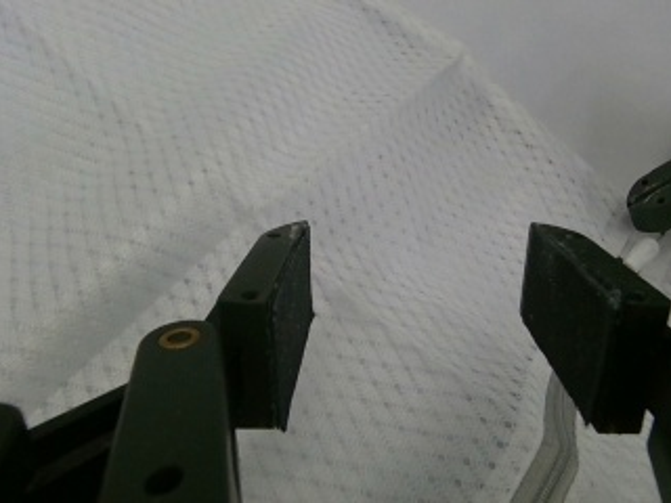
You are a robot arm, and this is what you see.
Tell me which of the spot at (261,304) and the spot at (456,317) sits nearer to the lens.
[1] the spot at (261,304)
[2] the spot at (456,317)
1
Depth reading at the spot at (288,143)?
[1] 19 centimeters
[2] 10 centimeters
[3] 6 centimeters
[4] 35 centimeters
1
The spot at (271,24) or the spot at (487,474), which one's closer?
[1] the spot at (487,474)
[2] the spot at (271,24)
1
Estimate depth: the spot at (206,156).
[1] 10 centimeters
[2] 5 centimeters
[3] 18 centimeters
3
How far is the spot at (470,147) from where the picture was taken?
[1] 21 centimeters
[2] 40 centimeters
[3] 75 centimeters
1
